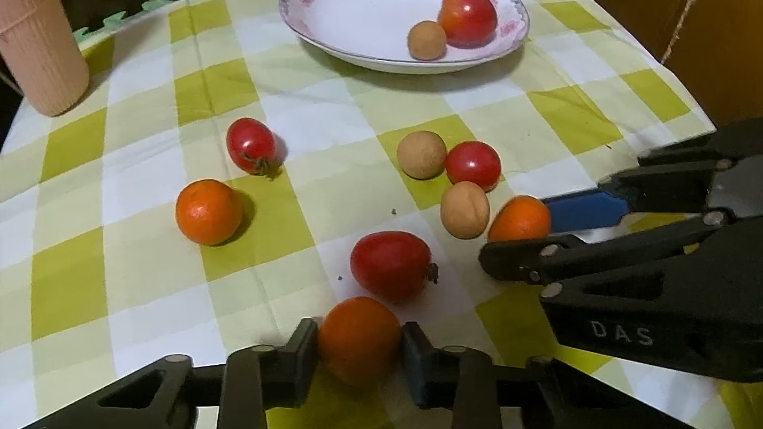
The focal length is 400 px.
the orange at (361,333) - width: 0.03 m
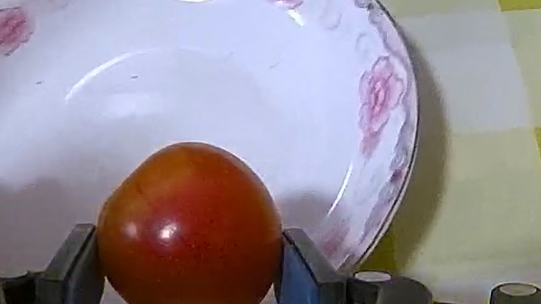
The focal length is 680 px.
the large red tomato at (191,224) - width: 0.04 m
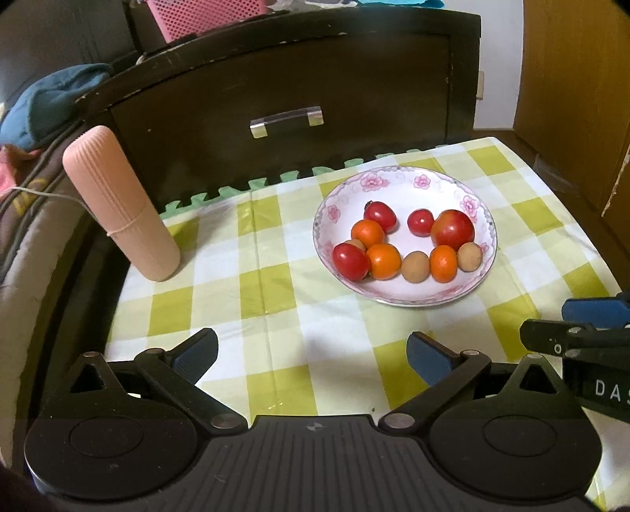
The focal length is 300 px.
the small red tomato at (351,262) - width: 0.03 m
